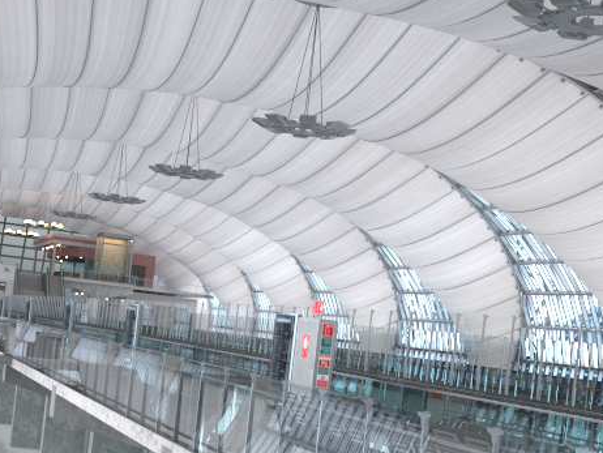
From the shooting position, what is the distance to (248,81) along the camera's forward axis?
50.8m

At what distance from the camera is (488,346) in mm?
19716

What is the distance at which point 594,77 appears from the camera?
40444 mm

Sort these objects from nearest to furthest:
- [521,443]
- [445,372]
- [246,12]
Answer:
[521,443]
[445,372]
[246,12]

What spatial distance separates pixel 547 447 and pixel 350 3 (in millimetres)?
31841

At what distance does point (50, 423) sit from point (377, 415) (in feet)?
119

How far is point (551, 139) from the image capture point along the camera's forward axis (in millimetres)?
52290

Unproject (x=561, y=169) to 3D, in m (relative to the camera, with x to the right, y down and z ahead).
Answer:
(11.91, -2.58, 53.70)

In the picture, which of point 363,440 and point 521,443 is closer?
point 521,443

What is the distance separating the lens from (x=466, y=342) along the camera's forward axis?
20.5m

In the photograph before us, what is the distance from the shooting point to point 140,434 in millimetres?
15974

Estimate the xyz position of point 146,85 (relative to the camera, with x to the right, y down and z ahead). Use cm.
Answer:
(-686, -620, 5187)

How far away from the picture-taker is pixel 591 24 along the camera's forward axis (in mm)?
27260

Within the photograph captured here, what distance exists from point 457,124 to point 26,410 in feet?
77.1

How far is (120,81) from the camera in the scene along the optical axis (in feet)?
167

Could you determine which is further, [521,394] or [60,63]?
[60,63]

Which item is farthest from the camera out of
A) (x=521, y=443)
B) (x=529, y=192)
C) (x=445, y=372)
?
(x=529, y=192)

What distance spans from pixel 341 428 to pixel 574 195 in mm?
47330

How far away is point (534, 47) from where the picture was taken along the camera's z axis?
38.7 metres

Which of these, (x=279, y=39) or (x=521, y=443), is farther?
(x=279, y=39)

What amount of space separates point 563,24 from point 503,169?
92.6 feet

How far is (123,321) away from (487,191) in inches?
788

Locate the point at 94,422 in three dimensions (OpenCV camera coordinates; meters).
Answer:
(-4.32, 4.09, 23.85)
